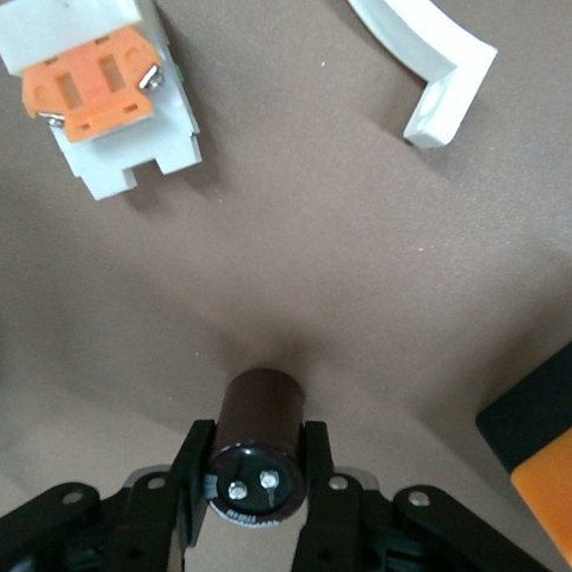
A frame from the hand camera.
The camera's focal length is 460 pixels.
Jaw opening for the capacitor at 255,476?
2.5 cm
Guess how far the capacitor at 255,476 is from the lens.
13.1 cm
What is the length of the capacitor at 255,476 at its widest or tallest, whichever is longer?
5.0 cm
